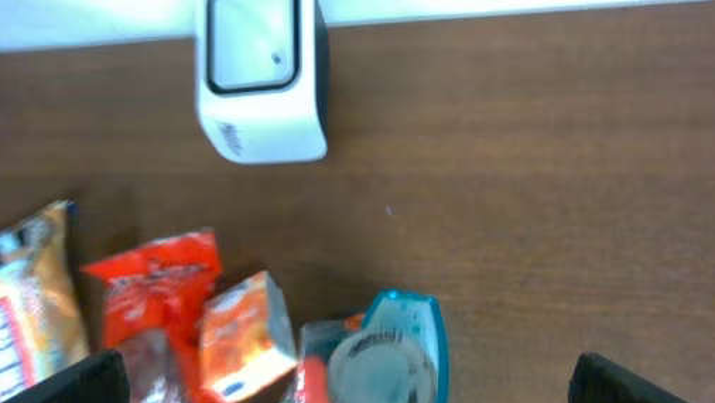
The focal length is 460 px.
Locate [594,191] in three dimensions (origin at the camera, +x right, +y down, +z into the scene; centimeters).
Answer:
(16.3, -0.7, 31.8)

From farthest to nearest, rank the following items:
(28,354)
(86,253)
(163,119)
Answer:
1. (163,119)
2. (86,253)
3. (28,354)

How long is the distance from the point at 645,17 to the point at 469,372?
1.000ft

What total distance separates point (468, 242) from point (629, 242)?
0.102m

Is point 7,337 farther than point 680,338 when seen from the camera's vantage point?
Yes

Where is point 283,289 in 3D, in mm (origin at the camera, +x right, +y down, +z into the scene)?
(-54, 64, 334)

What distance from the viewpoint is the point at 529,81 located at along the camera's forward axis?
36.2cm

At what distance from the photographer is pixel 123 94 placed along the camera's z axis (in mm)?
442

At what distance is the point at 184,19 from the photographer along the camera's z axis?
438mm

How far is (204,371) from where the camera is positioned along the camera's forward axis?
26.9 centimetres

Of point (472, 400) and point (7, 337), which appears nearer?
point (472, 400)

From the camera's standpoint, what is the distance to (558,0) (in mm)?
377

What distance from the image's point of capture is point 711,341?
271 mm

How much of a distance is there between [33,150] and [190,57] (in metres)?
0.178

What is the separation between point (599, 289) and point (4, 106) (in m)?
0.575

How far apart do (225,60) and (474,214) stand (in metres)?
0.211

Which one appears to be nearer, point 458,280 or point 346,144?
point 458,280

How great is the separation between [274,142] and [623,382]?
301 mm

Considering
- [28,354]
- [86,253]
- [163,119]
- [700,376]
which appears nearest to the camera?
[700,376]

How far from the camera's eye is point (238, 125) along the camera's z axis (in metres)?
0.333

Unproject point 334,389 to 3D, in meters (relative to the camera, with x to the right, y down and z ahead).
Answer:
(-0.007, 0.055, 0.132)

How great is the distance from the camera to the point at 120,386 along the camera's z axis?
91 millimetres

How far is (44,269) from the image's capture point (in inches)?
12.82
